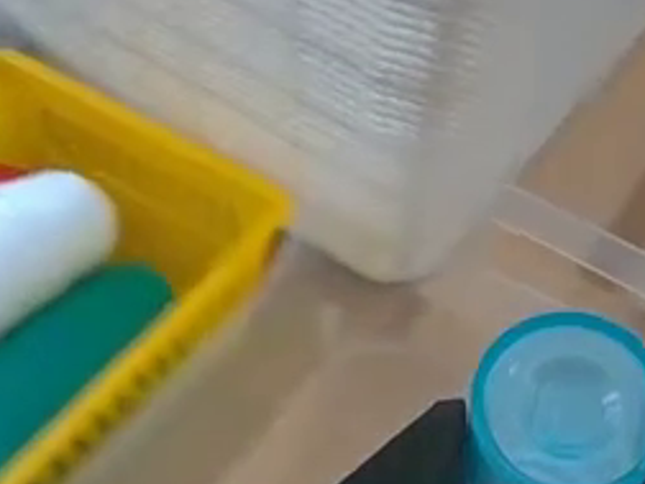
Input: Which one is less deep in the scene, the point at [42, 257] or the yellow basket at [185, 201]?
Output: the point at [42, 257]
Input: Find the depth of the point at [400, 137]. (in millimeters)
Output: 228 mm
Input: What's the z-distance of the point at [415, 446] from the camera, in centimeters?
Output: 8.7 cm
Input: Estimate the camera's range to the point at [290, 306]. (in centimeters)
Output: 28.7 cm
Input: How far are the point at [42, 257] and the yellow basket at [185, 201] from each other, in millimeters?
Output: 49 mm
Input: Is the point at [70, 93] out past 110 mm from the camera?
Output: yep
